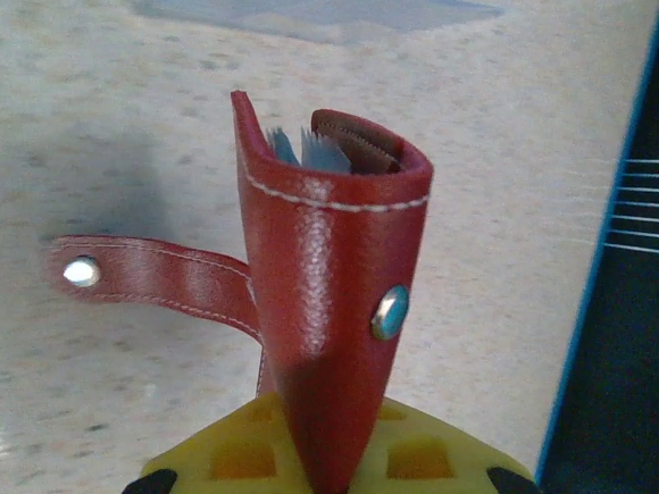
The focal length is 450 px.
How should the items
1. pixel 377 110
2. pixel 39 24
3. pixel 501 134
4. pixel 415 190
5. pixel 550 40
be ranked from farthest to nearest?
1. pixel 550 40
2. pixel 501 134
3. pixel 377 110
4. pixel 39 24
5. pixel 415 190

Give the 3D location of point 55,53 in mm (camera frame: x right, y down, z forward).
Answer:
(-78, -55, 125)

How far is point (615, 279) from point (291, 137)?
50.7cm

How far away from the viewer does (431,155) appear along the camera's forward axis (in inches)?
10.07

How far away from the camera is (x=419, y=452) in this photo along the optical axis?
2.75 inches

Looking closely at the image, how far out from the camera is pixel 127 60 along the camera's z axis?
0.138m

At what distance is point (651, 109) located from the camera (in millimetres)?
562

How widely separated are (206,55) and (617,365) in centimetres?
55.2

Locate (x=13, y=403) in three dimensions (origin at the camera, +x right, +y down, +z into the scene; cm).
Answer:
(-9.4, 4.7, 12.9)

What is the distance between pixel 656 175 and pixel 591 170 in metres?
0.153

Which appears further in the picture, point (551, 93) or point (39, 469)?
point (551, 93)

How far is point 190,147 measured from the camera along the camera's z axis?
156 mm

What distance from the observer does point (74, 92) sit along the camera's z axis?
0.129 metres

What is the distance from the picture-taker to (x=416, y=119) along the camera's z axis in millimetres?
241

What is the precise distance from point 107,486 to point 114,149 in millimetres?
116

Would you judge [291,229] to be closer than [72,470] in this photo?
Yes

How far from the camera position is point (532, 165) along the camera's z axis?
35.1 centimetres

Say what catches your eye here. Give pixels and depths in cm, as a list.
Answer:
- red card holder (327,261): 4.9 cm
